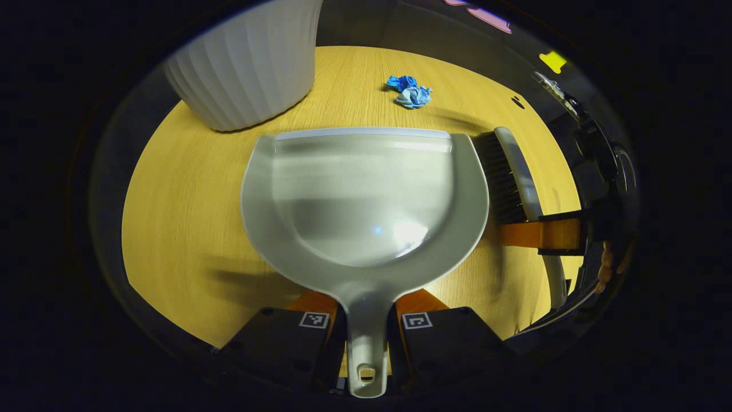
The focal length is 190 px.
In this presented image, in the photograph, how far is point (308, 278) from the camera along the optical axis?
11.4cm

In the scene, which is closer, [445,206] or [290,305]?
[290,305]

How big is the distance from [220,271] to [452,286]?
0.26 m

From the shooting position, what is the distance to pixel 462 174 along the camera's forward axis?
15.3 cm

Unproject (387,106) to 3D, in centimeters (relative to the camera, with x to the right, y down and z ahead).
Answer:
(3.0, -16.4, 21.8)

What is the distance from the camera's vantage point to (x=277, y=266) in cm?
11.0

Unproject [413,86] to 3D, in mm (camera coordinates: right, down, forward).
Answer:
(70, -207, 208)

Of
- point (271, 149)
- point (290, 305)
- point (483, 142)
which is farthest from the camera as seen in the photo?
point (483, 142)

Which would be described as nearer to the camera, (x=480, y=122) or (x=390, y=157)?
(x=390, y=157)

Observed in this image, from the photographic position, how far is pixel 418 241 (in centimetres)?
15.2

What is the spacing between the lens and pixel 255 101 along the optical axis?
14.0 centimetres

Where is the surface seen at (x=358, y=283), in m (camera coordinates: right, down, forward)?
(-0.005, 0.057, 0.115)

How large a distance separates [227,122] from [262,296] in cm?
23.3

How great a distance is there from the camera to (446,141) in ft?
0.53

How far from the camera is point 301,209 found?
157 millimetres

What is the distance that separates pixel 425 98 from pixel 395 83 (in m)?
0.05

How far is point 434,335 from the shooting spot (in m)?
0.06

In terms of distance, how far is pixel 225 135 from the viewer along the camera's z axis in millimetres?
181

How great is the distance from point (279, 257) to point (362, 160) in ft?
0.39

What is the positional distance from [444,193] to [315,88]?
0.25 m

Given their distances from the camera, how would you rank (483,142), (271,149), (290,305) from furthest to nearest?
(483,142) → (271,149) → (290,305)

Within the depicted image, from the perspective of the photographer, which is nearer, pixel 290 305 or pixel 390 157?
pixel 290 305

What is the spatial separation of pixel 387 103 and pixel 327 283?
257 millimetres
